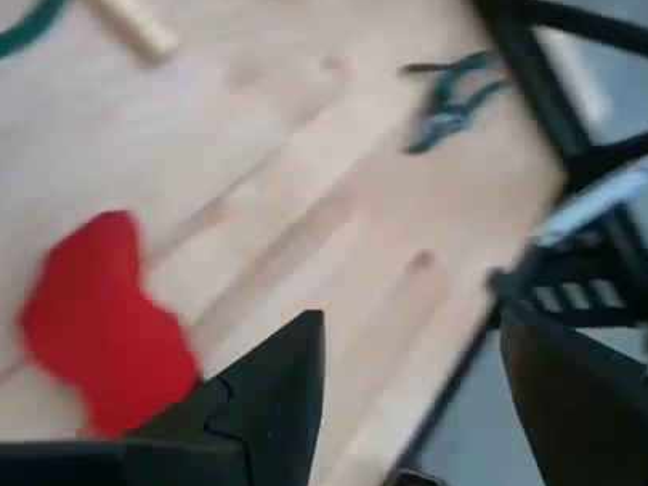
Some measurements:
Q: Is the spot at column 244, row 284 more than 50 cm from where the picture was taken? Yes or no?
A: no
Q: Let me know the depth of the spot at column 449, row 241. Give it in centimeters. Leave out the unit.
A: 45.4
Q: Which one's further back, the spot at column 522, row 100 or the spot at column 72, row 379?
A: spot at column 522, row 100
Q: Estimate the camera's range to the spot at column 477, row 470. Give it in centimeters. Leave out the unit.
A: 42.5
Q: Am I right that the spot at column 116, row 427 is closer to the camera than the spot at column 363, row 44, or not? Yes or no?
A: yes
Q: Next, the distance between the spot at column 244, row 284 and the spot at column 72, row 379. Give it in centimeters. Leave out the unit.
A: 12.1
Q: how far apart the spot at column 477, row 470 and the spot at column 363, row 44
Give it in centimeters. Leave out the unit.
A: 36.8
